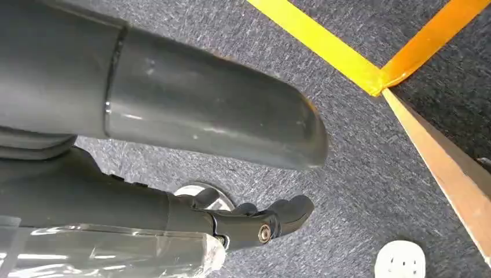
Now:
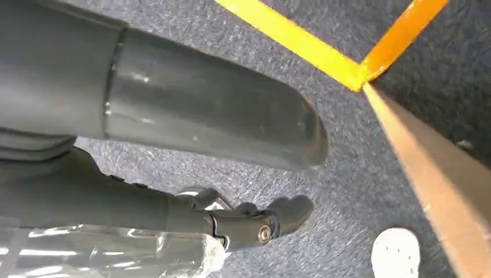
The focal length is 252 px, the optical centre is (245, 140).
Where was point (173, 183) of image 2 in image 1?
[178, 175]
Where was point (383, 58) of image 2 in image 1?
[406, 64]
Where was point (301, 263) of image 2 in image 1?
[301, 266]
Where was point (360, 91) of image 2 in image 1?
[379, 96]
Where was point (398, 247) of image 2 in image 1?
[403, 260]
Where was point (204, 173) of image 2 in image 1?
[209, 167]
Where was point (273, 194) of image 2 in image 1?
[279, 194]
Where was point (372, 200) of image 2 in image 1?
[381, 209]
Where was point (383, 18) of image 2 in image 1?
[411, 22]
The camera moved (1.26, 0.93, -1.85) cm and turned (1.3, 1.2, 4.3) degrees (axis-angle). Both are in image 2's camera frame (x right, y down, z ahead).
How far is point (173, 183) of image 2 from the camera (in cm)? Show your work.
Match in image 1: (178, 175)
Lens distortion: small
Without the rotation = (178, 175) rotated by (-1.3, -1.2, -4.3) degrees = (175, 186)
Shift in y = 186 - 183 = 3 px, too small to triangulate
Depth by eye ≈ 101.9 cm
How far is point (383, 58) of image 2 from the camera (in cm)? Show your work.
Match in image 1: (406, 64)
Lens distortion: small
Without the rotation = (406, 64) rotated by (-1.3, -1.2, -4.3) degrees = (392, 60)
Shift in x = 392 - 383 = 9 px, too small to triangulate
Depth by eye ≈ 63.5 cm
